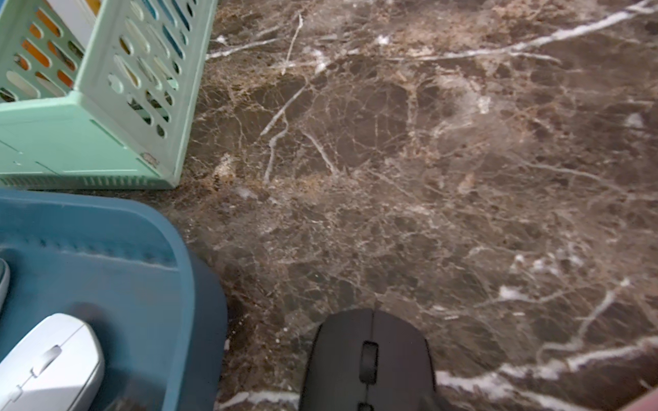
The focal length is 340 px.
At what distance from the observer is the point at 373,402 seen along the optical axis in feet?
0.471

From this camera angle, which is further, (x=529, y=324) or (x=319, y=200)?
(x=319, y=200)

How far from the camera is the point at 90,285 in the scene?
0.207m

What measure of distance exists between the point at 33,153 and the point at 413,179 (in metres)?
0.231

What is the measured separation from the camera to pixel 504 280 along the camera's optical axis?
0.182 metres

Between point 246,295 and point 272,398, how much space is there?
2.08 inches

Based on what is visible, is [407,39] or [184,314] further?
[407,39]

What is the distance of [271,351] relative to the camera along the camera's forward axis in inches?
7.13

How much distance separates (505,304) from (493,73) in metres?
0.125

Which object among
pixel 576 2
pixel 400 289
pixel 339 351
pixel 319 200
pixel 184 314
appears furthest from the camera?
pixel 576 2

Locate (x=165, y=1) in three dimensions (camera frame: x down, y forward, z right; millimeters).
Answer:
(-125, 217, -108)

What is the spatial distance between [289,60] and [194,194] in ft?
0.370

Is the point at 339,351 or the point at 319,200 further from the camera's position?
the point at 319,200

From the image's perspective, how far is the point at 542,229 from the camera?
0.619ft

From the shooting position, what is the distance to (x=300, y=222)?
0.675 feet

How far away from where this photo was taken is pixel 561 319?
17.3 centimetres

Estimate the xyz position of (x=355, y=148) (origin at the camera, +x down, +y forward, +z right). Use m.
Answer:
(-0.032, 0.218, 0.014)

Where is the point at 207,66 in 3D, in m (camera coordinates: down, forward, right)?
(-0.101, 0.261, -0.096)

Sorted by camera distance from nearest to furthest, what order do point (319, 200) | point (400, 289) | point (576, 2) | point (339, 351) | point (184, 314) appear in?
1. point (184, 314)
2. point (339, 351)
3. point (400, 289)
4. point (319, 200)
5. point (576, 2)

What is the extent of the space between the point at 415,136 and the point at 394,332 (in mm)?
108

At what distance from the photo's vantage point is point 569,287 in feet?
0.584

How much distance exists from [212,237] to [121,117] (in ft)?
0.271

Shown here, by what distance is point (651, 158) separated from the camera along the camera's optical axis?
0.196 metres
